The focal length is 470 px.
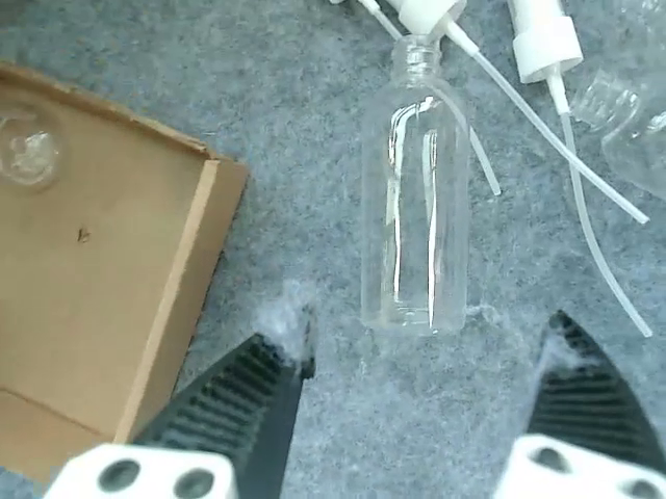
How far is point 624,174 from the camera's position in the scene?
19.3cm

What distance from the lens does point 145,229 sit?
0.224 metres

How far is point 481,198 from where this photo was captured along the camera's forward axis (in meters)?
0.202

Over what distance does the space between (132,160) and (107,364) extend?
0.100m

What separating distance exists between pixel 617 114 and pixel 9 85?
27.5 centimetres

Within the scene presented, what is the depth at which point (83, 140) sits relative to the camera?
0.225m

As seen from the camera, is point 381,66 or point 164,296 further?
point 381,66

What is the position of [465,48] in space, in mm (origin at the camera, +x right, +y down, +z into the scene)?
(53, -80, 189)

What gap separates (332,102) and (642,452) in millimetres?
173

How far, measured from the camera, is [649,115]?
0.623ft

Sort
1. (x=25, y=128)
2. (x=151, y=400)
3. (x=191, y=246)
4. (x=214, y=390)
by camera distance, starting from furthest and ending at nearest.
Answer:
1. (x=25, y=128)
2. (x=151, y=400)
3. (x=191, y=246)
4. (x=214, y=390)

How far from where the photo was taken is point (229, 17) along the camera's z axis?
213 millimetres

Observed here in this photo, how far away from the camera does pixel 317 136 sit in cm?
21.1

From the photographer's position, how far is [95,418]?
235 mm

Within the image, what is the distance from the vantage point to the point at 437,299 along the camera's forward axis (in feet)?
0.683

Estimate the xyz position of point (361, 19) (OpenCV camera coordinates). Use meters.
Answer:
(0.013, -0.100, 0.205)

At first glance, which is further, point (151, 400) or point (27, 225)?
point (27, 225)

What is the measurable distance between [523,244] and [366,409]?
101mm

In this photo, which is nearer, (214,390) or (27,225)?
(214,390)

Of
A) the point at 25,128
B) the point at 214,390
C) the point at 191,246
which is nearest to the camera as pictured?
the point at 214,390

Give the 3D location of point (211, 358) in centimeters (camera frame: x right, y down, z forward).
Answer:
(-5.8, 5.3, 22.6)

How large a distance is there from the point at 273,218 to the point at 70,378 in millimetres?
132

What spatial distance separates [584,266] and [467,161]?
6.6 cm
